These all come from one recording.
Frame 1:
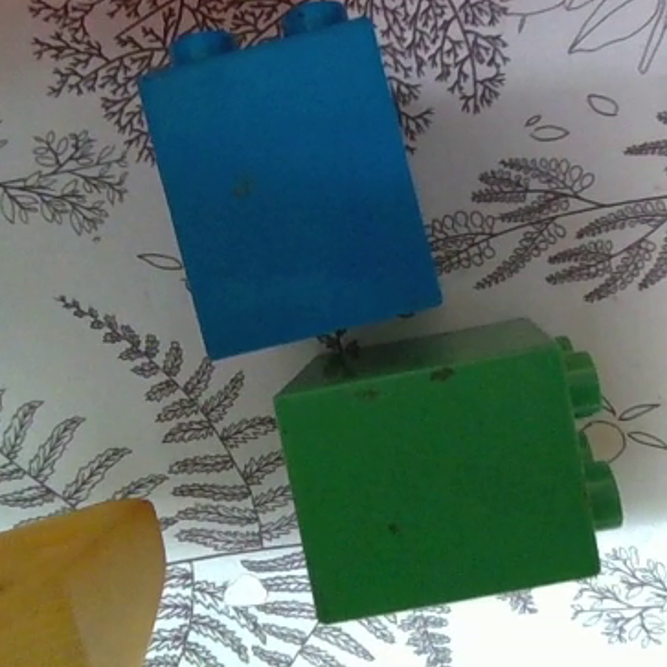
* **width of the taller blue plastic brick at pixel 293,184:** 0.032 m
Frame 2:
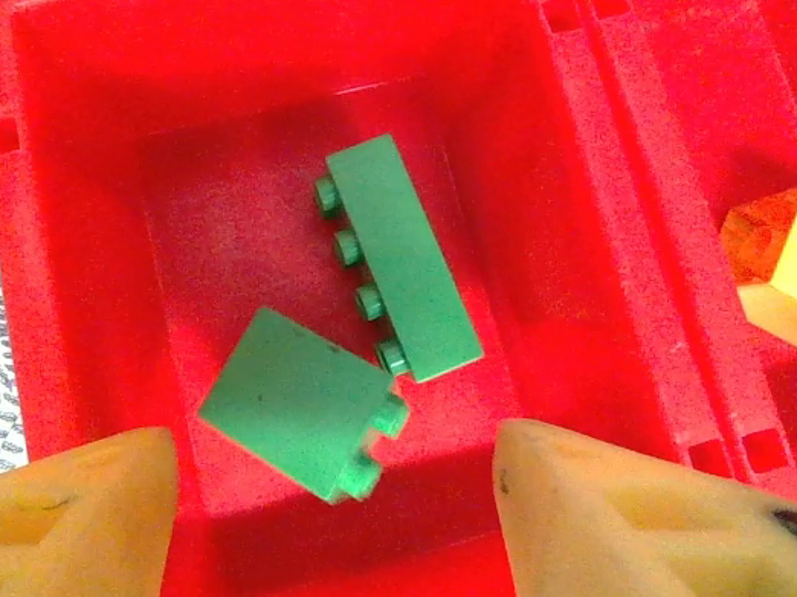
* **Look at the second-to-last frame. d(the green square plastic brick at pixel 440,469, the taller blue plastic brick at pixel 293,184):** 0.041 m
